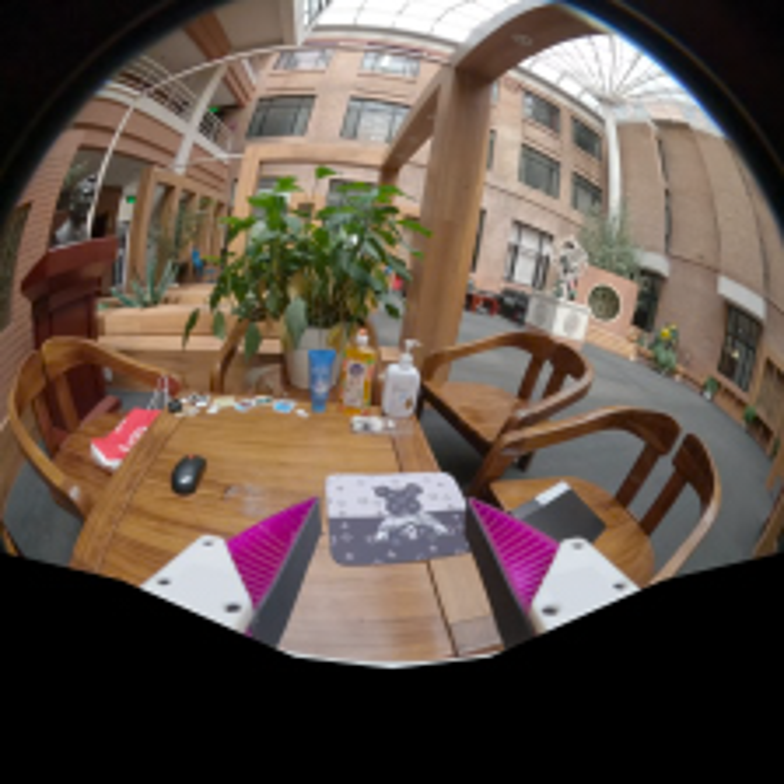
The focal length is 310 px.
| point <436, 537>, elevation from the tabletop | 0 cm |
